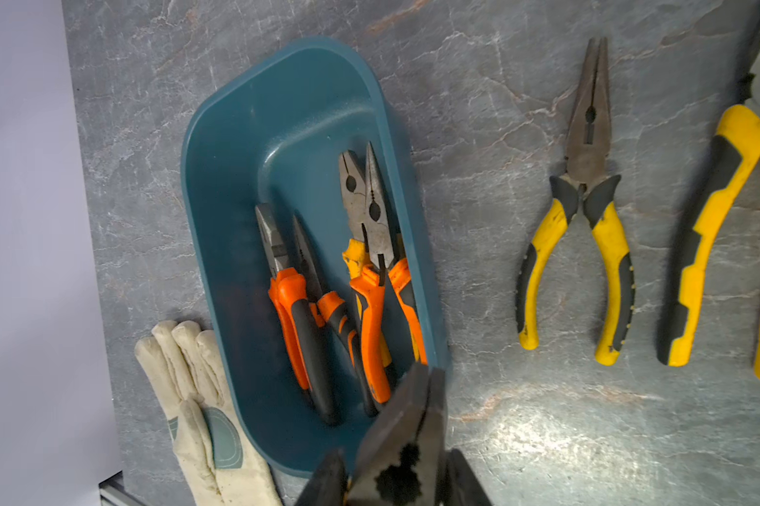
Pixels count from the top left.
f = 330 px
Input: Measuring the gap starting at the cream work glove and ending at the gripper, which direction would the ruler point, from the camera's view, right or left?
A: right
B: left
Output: A
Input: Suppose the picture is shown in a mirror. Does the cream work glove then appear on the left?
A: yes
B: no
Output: B
